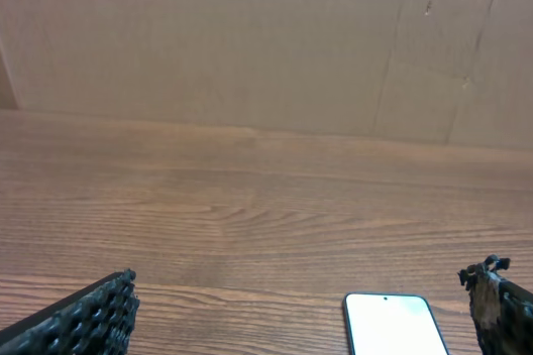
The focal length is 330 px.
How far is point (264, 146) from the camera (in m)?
0.555
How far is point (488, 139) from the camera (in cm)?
63.1
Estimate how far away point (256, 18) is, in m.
0.532
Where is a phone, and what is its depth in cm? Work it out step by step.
Pixel: (394, 330)
Edge pixels: (346, 324), (435, 324)
Apparent size = 435 - 346 = 89 px
True size ≈ 7.6 cm
Depth = focal length × true size / apparent size = 330 × 7.6 / 89 = 28.2 cm
